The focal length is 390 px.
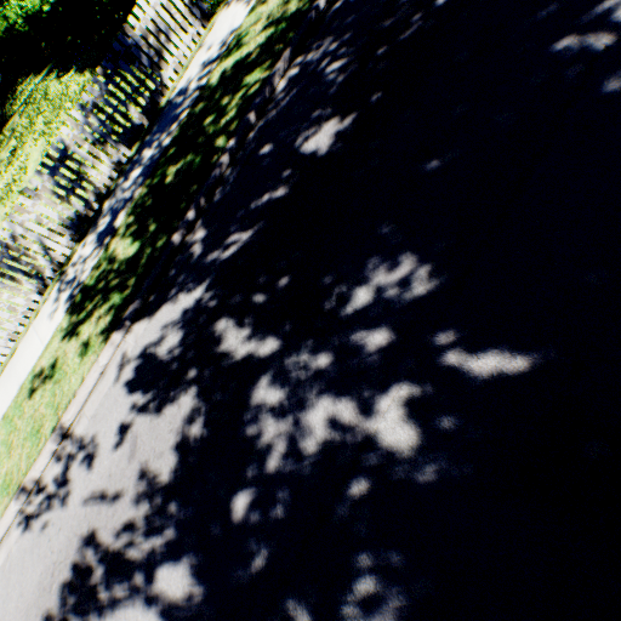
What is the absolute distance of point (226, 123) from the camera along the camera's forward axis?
6583 millimetres

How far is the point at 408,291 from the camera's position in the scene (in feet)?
12.1

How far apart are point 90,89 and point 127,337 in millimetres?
5126

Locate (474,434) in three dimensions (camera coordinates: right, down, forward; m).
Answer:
(1.26, 0.95, 2.92)

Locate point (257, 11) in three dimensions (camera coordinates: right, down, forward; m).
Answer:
(-0.97, -5.57, 7.43)

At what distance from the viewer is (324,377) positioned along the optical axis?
151 inches

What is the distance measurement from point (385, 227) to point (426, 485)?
8.21ft

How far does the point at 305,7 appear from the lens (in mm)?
6485

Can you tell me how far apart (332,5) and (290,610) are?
7.97 metres

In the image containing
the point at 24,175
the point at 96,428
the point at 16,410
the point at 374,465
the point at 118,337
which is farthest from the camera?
the point at 24,175

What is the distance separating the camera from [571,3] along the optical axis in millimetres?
3831

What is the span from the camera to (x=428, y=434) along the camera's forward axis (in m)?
3.10

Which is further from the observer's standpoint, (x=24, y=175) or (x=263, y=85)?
(x=24, y=175)

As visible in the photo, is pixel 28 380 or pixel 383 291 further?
pixel 28 380

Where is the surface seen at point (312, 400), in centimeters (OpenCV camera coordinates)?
(3, 90, 382)

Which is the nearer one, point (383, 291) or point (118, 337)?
point (383, 291)

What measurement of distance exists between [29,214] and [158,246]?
3437mm

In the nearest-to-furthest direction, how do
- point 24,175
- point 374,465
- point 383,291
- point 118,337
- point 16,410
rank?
point 374,465 < point 383,291 < point 118,337 < point 16,410 < point 24,175

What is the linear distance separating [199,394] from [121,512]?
1772 millimetres

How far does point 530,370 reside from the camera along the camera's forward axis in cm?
287

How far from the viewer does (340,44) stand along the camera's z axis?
5767 mm

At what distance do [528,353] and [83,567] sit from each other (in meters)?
5.68

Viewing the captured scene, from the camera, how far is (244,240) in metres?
5.36
